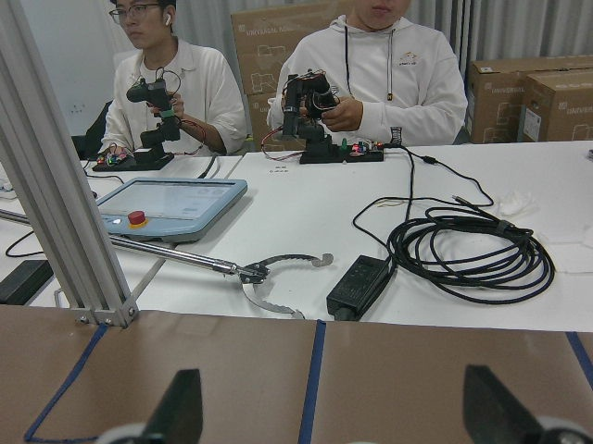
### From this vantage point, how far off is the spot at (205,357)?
43.2 cm or so.

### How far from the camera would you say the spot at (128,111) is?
Roughly 145.8 cm from the viewpoint.

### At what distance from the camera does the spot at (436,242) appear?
Its depth is about 68.2 cm.

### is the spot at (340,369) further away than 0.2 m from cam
Yes

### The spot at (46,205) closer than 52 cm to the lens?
Yes

